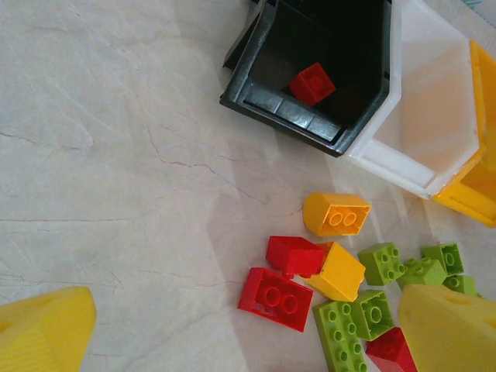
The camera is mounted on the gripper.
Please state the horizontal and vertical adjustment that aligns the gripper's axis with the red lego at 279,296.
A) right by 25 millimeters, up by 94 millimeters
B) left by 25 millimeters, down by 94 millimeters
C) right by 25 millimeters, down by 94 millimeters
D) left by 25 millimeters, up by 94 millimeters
C) right by 25 millimeters, down by 94 millimeters
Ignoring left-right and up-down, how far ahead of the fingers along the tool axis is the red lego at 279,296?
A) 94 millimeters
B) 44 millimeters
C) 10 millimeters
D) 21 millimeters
A) 94 millimeters
